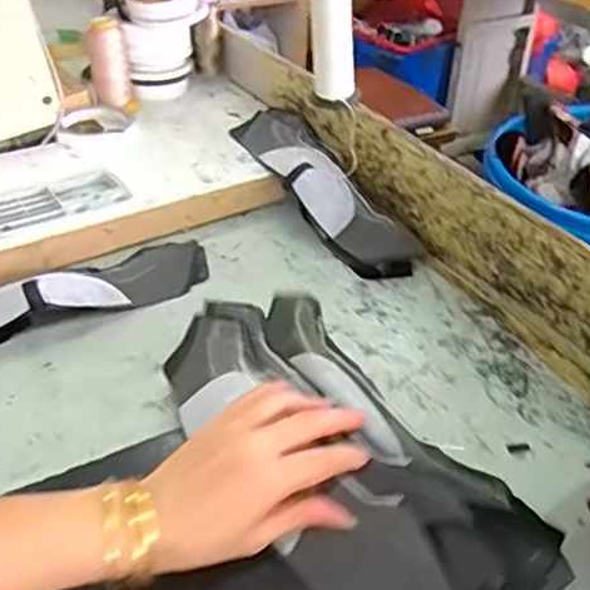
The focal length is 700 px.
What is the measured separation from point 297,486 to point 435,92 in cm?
189.4

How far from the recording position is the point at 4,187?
2.452ft

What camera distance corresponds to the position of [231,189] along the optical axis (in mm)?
768

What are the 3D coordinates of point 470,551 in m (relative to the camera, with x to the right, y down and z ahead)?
(0.097, 0.141, 0.387)

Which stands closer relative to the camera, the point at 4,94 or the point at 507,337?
the point at 507,337

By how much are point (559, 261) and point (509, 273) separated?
0.07 m

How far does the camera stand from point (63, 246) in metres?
0.69

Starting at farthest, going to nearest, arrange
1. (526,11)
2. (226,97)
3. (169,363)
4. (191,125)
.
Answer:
(526,11) > (226,97) > (191,125) > (169,363)

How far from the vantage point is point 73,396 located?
575 mm

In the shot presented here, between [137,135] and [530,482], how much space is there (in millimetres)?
581

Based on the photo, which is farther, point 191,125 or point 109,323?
point 191,125

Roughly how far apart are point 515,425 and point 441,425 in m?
0.06

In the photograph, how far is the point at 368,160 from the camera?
2.579ft

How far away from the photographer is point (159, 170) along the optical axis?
77.7 centimetres

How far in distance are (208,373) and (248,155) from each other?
0.36 meters

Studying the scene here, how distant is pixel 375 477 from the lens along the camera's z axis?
42.9 centimetres

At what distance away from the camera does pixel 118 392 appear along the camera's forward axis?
58.0 cm

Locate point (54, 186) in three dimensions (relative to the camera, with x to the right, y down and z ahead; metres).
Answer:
(-0.255, -0.117, 0.751)

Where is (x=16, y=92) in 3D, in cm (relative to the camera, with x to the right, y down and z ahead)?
(-29.8, -21.8, 75.3)

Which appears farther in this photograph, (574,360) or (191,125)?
(191,125)

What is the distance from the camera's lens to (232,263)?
0.73 m

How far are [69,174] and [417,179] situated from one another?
0.38 m

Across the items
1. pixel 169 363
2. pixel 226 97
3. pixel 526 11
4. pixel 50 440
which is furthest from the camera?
pixel 526 11
